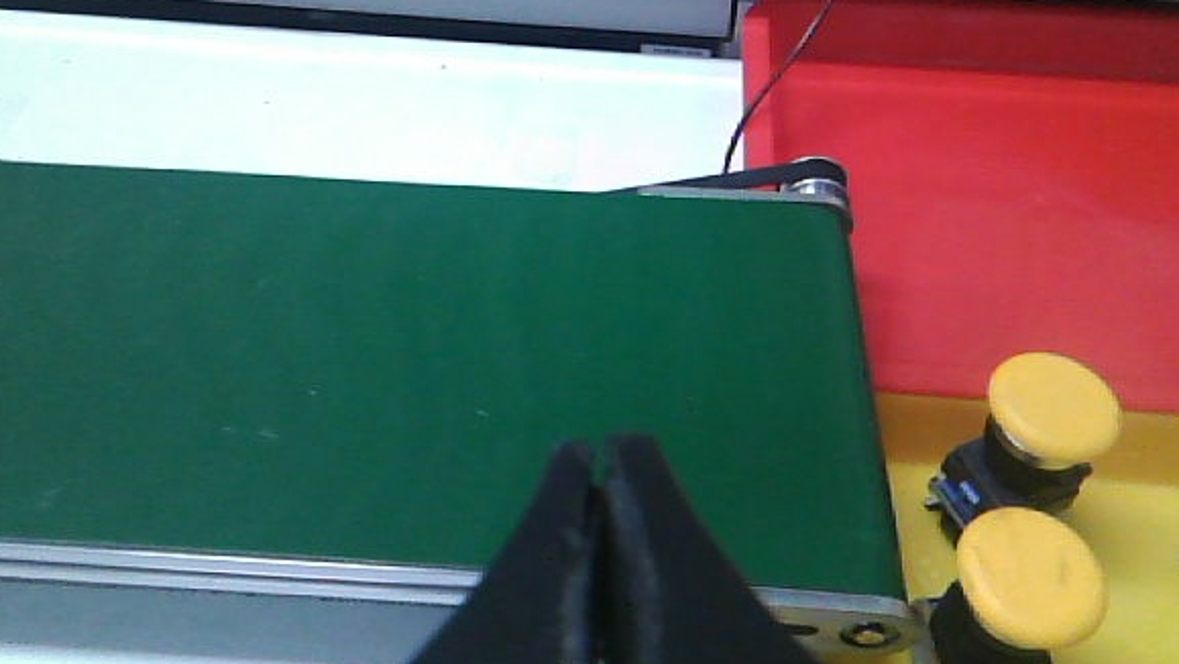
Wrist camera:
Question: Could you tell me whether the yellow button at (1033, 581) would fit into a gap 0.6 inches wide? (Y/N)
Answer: N.

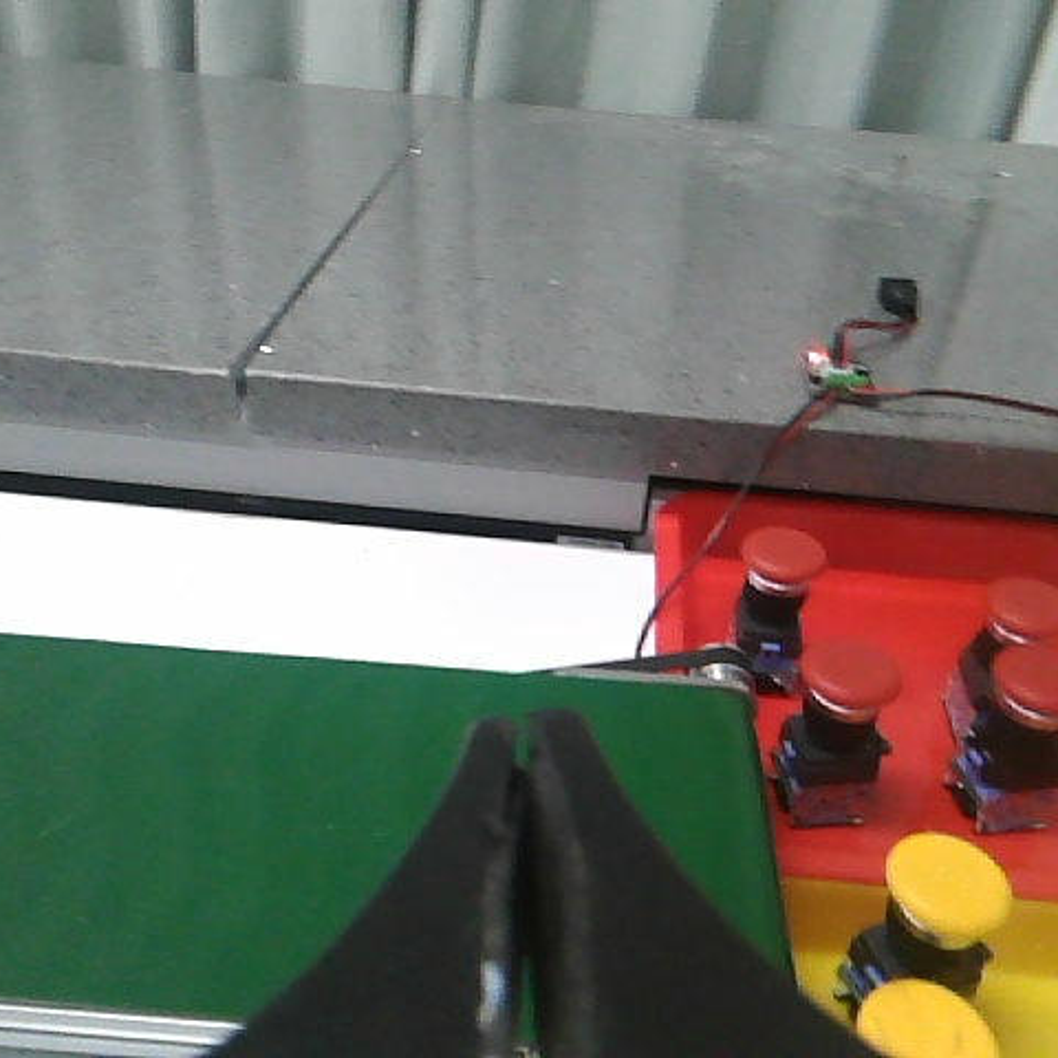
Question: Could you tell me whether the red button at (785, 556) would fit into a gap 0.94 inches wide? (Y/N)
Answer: N.

